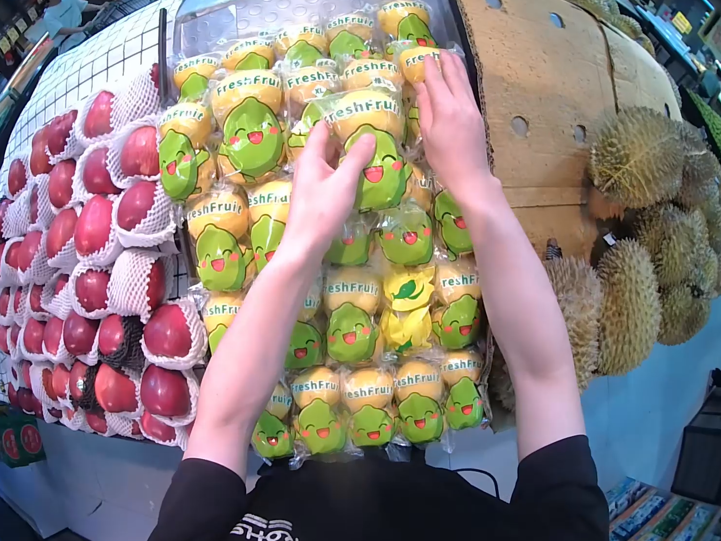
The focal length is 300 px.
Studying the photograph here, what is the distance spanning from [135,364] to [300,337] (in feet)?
0.843

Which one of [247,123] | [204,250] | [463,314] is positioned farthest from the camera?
[463,314]

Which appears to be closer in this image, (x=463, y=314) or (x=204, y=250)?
(x=204, y=250)

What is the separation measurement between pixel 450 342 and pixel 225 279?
0.296 metres

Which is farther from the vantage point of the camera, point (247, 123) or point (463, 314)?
point (463, 314)

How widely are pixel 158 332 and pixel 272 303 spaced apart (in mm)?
217

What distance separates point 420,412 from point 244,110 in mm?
432

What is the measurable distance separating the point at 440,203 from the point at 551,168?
0.977ft

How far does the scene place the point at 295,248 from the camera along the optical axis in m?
0.248

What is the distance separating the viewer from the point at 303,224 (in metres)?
0.244

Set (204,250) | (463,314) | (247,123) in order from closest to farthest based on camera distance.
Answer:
(247,123)
(204,250)
(463,314)

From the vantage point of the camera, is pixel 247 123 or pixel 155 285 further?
pixel 155 285

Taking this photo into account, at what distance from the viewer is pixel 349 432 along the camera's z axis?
38.0 centimetres

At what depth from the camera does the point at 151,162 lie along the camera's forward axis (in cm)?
30.7

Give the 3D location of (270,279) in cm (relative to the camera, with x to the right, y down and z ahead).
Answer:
(-7.6, 0.7, 24.7)

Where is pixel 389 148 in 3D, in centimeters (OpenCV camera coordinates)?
(2.7, -11.0, 25.5)

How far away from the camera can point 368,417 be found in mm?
362

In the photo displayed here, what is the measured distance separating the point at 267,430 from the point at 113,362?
255 millimetres

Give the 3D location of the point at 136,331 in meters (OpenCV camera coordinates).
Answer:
(-0.325, 0.086, 0.341)

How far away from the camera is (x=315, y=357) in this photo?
1.237 feet

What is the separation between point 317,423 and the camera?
0.355 m

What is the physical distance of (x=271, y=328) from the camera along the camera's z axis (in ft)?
0.845

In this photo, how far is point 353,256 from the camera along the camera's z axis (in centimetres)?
36.4
